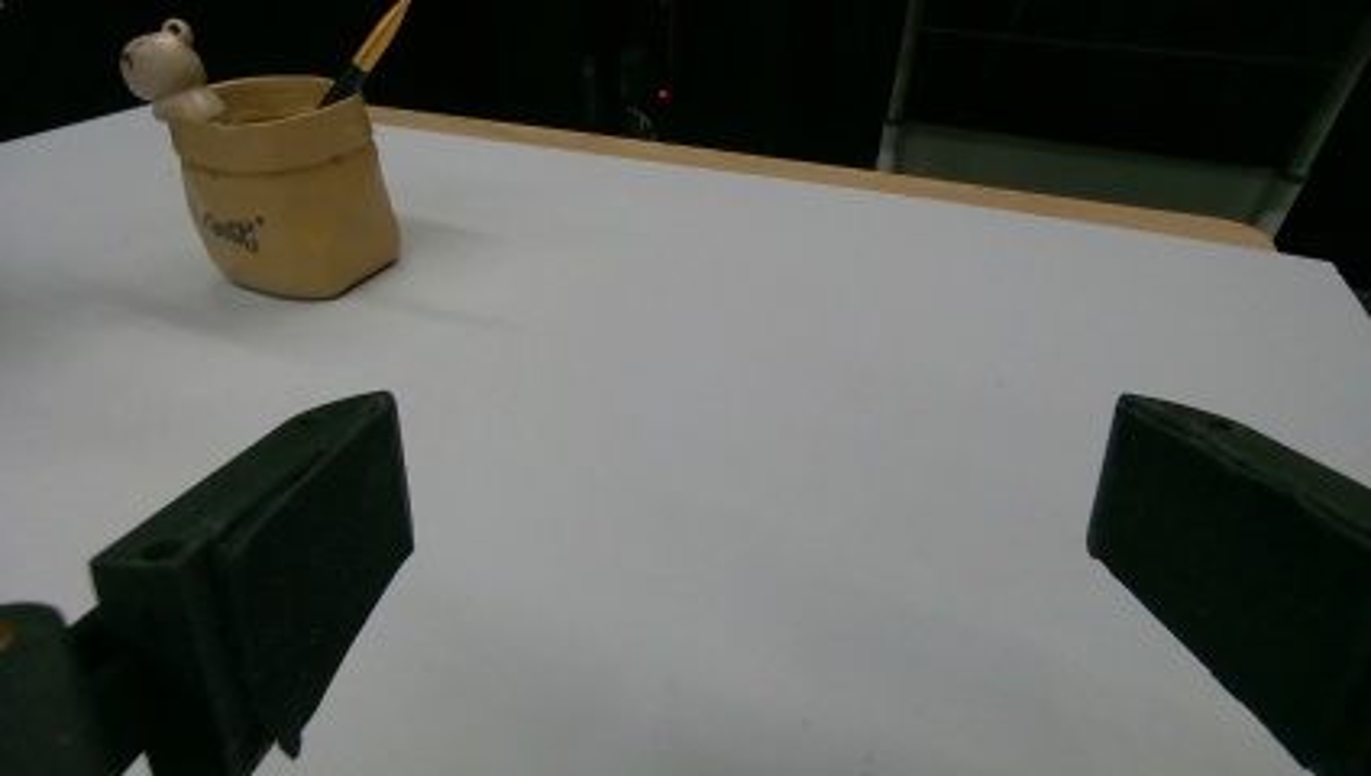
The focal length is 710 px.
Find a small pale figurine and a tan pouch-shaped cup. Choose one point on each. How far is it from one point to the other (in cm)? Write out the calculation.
Small pale figurine: pixel (160, 59), depth ≈ 26.2 cm
Tan pouch-shaped cup: pixel (289, 202), depth ≈ 27.8 cm
Difference in the image plane ≈ 6.3 cm
Depth difference = 27.8 − 26.2 = 1.6 cm
Distance = √(difference in the image plane² + depth difference²) = √(6.3² + 1.6²) = 6.5 cm
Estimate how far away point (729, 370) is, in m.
0.262
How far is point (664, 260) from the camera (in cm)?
33.6
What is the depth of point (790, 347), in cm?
27.4
